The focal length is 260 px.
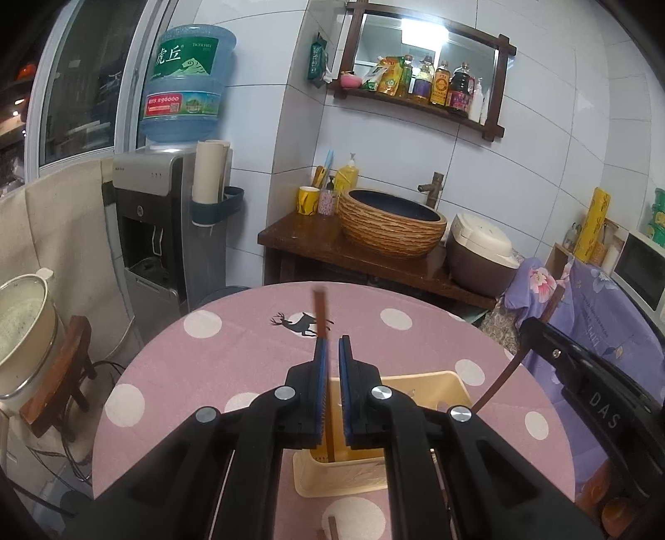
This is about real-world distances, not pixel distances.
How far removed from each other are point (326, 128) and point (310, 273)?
66.9 centimetres

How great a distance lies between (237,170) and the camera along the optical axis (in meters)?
0.77

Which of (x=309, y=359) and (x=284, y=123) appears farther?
(x=284, y=123)

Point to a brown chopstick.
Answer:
(320,315)

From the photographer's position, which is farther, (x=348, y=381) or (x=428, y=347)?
(x=428, y=347)

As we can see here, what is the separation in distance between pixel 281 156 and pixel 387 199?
0.47 metres

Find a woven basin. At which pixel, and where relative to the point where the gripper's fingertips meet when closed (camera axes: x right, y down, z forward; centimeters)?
(390, 224), offset (16.7, -19.0, 57.5)

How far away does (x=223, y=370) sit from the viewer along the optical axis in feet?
1.10

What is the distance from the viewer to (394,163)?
100.5 centimetres

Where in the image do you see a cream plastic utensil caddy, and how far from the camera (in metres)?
[432, 384], 0.209 metres

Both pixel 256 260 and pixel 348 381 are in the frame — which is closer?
pixel 348 381

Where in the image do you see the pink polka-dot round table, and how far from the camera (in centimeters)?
(233,353), 36.7 centimeters

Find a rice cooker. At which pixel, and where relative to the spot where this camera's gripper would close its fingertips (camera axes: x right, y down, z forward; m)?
(477, 256), offset (0.405, -0.098, 0.497)

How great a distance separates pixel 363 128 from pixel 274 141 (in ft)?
1.54

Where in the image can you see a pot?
(20,324)

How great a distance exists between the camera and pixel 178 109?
484 mm

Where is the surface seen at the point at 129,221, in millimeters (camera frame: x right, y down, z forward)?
(-674, -190, 633)

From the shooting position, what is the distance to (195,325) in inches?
15.56

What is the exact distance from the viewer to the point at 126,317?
79.3cm

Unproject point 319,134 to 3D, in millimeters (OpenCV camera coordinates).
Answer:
(-60, -648, 1017)

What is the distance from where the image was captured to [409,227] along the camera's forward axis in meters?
0.70

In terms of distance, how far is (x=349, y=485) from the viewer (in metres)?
0.19

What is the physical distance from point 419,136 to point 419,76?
10.74 inches
